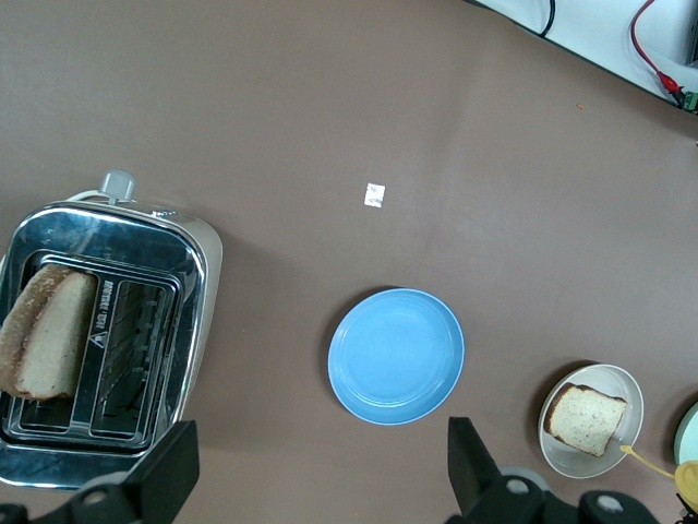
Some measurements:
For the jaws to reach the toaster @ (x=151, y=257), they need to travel 16 cm left, 5 cm up and 19 cm forward.
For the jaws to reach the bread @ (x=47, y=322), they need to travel 21 cm left, 1 cm up and 15 cm forward.
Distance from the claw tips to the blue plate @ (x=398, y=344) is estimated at 45 cm.
